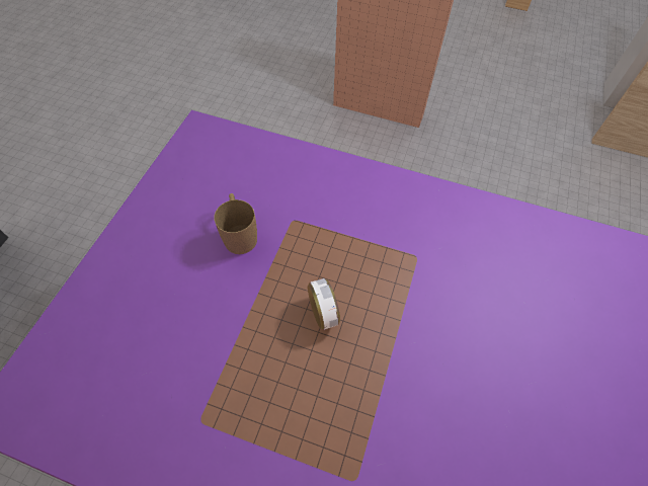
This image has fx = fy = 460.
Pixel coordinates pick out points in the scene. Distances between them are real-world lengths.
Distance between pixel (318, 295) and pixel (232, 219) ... 263 millimeters
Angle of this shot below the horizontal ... 59 degrees
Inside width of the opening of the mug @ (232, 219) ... 72 millimeters
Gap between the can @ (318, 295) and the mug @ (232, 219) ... 147 millimeters
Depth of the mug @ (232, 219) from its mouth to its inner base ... 80 millimeters
